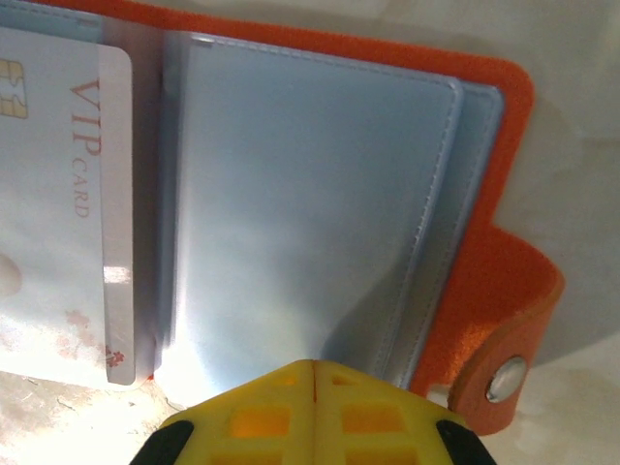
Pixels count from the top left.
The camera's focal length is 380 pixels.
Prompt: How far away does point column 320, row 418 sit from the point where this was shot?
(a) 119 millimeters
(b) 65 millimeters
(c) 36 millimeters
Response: b

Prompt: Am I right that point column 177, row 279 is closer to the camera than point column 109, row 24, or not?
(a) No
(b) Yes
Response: a

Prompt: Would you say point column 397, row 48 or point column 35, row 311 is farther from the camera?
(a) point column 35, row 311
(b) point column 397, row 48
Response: a

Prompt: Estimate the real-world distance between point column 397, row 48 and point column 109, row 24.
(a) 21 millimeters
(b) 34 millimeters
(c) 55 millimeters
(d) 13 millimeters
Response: c

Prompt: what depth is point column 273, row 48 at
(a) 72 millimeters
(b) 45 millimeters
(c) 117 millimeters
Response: a

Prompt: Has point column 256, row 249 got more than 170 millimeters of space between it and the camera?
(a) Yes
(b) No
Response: b

